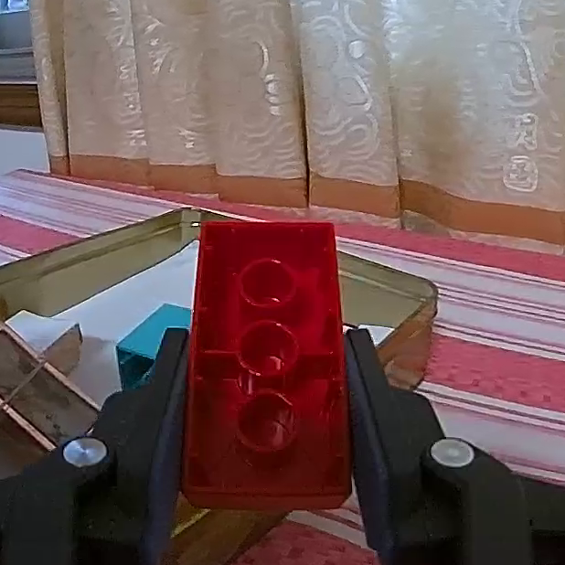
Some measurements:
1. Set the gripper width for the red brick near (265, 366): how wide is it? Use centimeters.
About 3.0 centimeters.
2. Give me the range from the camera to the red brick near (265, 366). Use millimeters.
108 millimeters or so.
